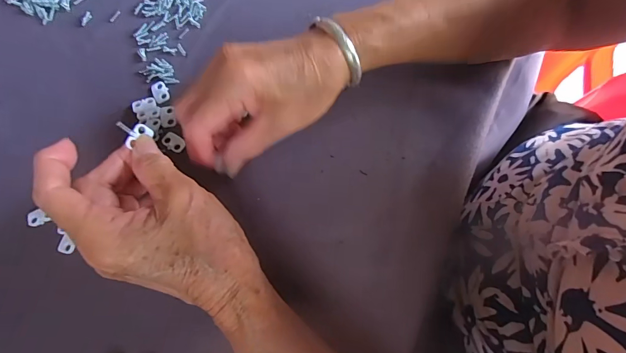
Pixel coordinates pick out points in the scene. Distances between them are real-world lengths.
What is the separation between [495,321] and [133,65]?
365mm

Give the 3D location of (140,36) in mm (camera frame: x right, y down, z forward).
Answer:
(-152, -124, 328)

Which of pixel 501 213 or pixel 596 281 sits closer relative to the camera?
pixel 596 281

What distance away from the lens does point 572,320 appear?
0.672 feet

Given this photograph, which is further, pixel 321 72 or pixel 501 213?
pixel 501 213

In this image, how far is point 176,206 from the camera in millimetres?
204

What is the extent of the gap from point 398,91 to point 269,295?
195 millimetres

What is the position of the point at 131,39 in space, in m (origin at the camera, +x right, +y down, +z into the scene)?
(-0.160, -0.120, 0.327)

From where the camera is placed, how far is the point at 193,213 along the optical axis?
8.04 inches

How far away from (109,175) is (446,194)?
24.4 cm

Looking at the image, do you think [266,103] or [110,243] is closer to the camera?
[110,243]

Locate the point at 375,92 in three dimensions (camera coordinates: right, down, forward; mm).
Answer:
(51, -69, 306)

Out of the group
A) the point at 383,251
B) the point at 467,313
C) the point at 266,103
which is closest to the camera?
the point at 266,103

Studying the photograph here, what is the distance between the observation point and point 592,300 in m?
0.196

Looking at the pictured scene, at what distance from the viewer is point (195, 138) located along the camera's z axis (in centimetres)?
24.7

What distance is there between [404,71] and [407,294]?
0.179m

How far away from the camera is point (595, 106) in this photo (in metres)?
0.414

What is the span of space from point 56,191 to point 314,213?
165 mm

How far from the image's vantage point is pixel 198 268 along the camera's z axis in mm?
199

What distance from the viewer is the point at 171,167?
0.222 meters

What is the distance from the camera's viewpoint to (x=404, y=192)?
0.975 feet

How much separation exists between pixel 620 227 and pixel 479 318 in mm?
149

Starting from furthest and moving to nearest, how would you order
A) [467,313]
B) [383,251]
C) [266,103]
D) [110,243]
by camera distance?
[467,313] > [383,251] > [266,103] > [110,243]
